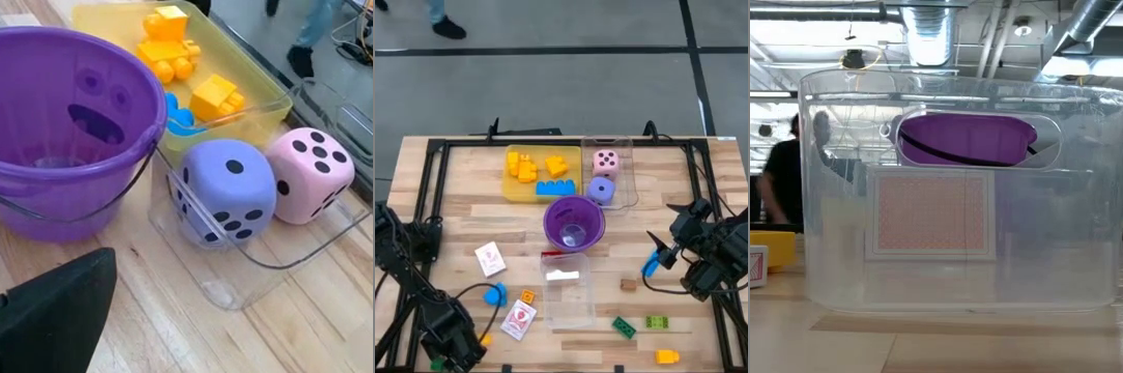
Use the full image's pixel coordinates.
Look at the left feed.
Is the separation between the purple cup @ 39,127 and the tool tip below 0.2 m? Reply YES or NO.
NO
